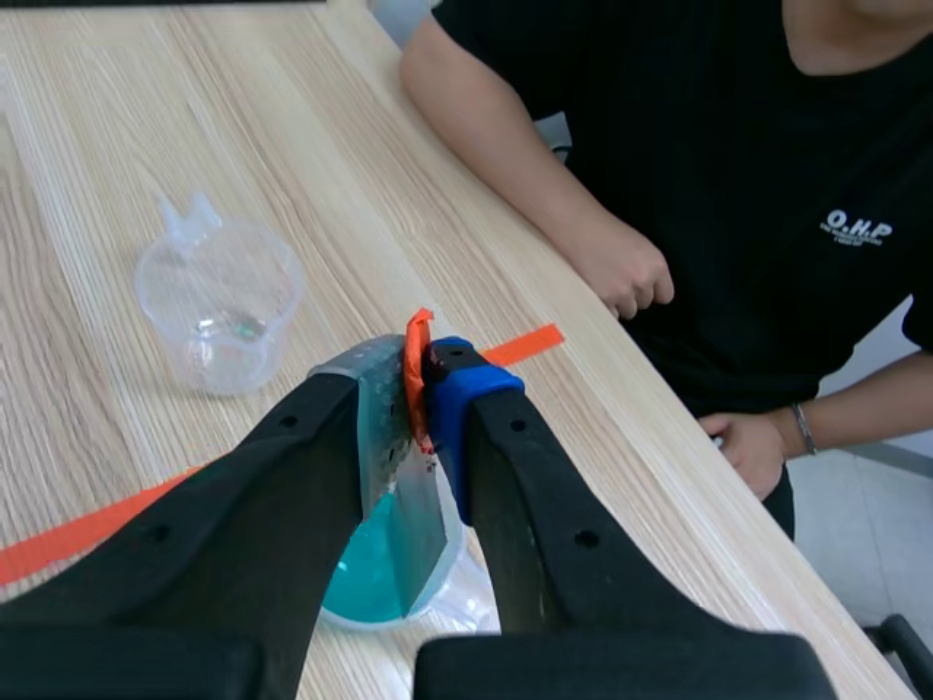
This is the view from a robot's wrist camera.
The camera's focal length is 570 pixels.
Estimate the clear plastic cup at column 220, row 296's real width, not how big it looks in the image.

~3.7 inches.

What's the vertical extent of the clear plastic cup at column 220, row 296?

~3.2 inches.

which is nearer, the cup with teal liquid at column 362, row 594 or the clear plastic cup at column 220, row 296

The cup with teal liquid.

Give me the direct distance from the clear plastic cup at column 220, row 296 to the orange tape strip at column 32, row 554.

~7.8 inches.

